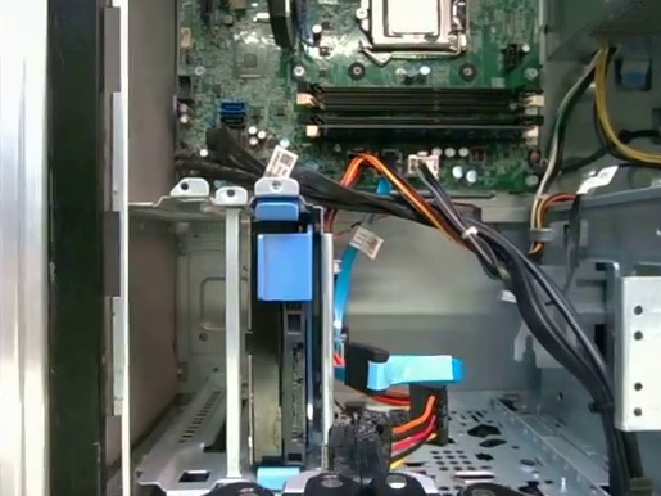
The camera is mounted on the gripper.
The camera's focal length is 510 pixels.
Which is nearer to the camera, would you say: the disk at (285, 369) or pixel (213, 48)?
Should be the disk at (285, 369).

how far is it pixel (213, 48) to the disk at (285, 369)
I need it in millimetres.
Approximately 234 millimetres.

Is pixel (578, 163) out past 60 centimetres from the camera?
No

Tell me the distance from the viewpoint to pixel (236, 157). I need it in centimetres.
Somewhere near 28 centimetres.

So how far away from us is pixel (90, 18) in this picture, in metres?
About 0.18 metres.

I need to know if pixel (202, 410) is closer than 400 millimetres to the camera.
Yes

